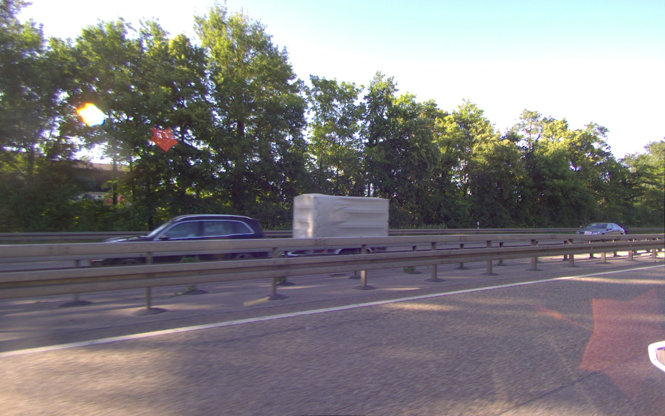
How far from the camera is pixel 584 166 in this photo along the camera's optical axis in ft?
132

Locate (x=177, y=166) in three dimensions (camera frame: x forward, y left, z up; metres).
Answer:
(19.40, 8.99, 2.38)

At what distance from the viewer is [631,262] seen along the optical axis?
1113 centimetres

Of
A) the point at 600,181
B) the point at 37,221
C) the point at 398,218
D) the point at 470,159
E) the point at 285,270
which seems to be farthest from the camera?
the point at 600,181

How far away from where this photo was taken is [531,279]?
7824 millimetres

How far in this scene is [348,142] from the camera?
29.6 m

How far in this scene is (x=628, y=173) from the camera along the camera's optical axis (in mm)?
47856

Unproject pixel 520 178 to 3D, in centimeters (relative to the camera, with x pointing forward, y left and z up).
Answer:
(3600, -1959, 328)

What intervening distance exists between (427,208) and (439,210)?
2.24 meters

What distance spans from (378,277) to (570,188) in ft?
121

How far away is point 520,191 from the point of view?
119 ft

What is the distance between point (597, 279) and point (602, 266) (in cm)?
260

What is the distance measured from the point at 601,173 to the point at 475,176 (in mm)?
22210

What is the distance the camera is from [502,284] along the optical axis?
7.26 m

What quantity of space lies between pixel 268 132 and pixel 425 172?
1316 centimetres

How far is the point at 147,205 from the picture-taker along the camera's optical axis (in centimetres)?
1976

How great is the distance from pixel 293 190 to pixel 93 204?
12161 mm

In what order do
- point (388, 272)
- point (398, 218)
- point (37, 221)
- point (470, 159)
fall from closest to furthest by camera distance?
point (388, 272)
point (398, 218)
point (37, 221)
point (470, 159)

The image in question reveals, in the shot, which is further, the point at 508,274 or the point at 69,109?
the point at 69,109

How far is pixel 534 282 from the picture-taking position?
294 inches

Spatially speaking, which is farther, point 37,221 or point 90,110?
point 37,221

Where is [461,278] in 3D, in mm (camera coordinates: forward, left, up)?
(7908, -2922, -1510)
